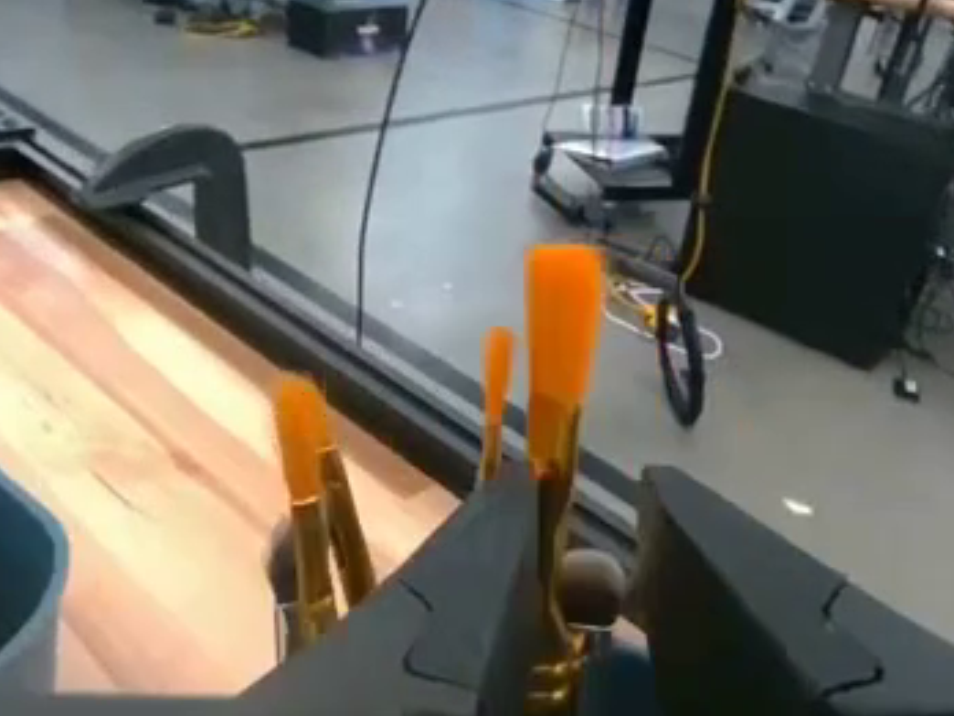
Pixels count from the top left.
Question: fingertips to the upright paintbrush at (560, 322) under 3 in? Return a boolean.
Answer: true

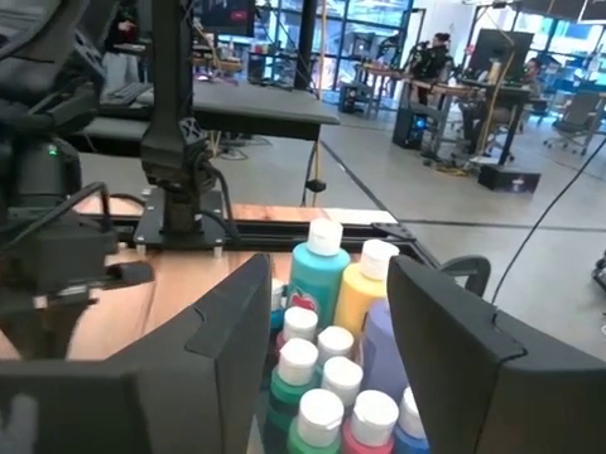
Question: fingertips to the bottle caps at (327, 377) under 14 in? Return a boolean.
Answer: true

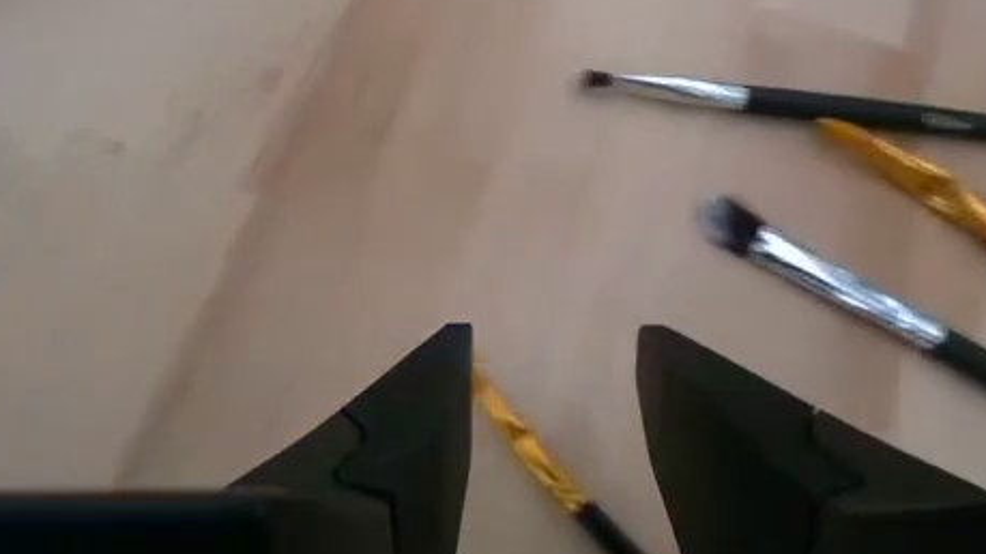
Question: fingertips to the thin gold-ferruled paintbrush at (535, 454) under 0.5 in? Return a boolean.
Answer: false

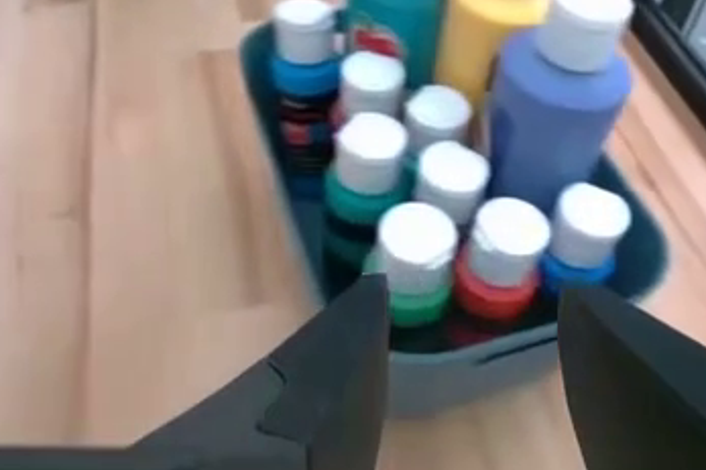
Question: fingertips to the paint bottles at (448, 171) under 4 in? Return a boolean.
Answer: false

